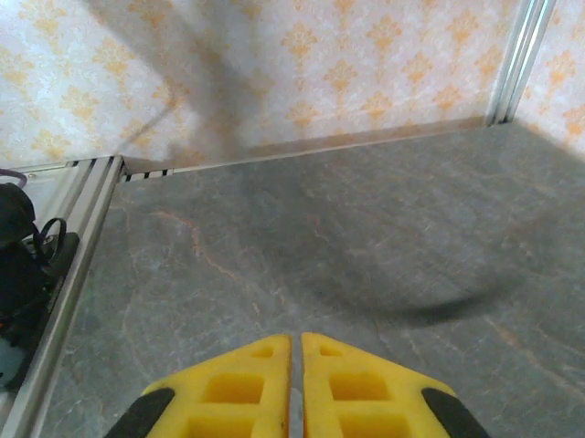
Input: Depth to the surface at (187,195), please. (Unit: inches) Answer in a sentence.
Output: From where the picture was taken, the surface at (187,195) is about 20 in away.
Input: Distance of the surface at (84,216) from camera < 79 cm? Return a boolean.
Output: True
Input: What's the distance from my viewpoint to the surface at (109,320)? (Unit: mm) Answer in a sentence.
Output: The distance between the lens and the surface at (109,320) is 348 mm.
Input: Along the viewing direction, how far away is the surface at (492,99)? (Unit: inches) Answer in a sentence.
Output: Relative to the camera, the surface at (492,99) sits at a depth of 28 in.
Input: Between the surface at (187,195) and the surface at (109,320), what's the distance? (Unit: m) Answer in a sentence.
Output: The actual distance between the surface at (187,195) and the surface at (109,320) is close to 0.21 m.
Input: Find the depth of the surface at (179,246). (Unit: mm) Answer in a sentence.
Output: The estimated depth of the surface at (179,246) from the camera is 429 mm.
